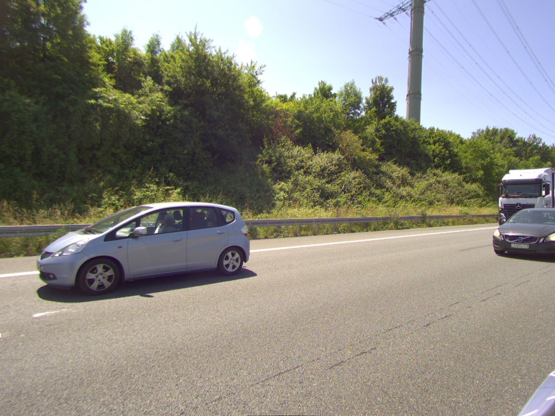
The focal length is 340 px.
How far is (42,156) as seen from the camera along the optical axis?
14.2 metres

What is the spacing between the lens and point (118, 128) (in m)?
17.1

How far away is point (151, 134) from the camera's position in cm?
1911

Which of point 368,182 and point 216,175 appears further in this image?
point 368,182

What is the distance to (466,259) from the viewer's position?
9385mm

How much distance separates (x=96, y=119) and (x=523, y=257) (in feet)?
58.8

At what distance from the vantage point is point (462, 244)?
12905mm

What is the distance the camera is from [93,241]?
18.8 ft

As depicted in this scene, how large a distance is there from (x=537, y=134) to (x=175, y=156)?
3453 inches

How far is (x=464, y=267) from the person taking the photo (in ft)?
26.9

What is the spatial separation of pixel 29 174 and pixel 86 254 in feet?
36.0

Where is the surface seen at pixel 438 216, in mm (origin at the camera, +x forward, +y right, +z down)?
(25974, 12248, 611)

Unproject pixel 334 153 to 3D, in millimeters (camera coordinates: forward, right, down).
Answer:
(28142, 4743, -4304)

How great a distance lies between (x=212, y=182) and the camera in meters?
20.2

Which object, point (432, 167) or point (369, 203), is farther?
point (432, 167)

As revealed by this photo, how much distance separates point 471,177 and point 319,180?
1220 inches

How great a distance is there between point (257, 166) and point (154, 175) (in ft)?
26.9

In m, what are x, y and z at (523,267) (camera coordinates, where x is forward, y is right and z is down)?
(8.24, 5.97, 1.40)

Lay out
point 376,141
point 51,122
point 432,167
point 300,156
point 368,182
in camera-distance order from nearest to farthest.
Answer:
1. point 51,122
2. point 300,156
3. point 368,182
4. point 376,141
5. point 432,167

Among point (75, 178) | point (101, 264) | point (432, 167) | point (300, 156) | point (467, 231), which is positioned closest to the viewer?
point (101, 264)

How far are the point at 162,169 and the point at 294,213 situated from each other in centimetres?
720

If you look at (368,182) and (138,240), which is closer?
(138,240)

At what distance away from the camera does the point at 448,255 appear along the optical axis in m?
10.1
